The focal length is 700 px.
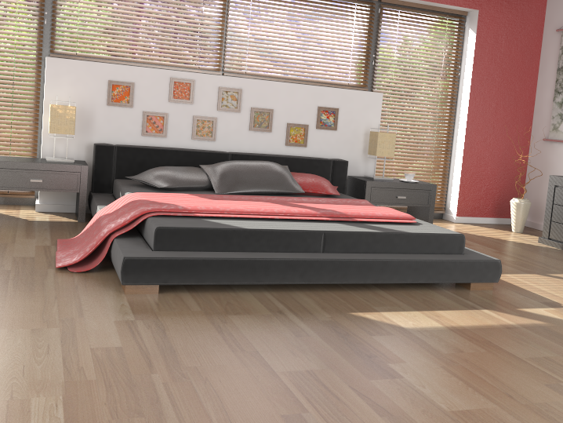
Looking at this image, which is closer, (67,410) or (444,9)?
(67,410)

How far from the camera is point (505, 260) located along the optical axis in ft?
16.7

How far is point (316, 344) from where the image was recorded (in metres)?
2.89

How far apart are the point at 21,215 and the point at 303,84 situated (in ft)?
8.83

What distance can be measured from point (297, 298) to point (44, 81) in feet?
10.7

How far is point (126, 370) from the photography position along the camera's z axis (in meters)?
2.46

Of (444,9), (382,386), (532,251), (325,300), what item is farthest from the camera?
(444,9)

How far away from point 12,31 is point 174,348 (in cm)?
384

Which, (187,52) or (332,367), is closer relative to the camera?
(332,367)

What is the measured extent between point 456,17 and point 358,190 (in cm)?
215

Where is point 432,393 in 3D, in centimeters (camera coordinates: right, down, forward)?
(53, 64, 245)

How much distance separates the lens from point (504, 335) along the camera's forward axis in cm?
321

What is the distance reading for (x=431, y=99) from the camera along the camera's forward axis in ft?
22.4

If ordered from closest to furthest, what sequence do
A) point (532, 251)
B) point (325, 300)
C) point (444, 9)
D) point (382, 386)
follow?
point (382, 386), point (325, 300), point (532, 251), point (444, 9)

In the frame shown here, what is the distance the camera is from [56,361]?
98.2 inches

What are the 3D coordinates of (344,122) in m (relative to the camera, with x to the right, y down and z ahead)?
(0.57, -0.80, 6.25)

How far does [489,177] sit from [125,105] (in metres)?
3.66

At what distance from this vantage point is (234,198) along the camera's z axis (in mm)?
4664

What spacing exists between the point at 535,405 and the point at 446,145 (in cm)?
478

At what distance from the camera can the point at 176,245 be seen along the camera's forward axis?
11.7 feet

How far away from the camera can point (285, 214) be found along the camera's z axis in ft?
13.5

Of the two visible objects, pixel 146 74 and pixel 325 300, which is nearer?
pixel 325 300

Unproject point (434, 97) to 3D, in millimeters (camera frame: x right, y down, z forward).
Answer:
(1525, -1131, 6819)
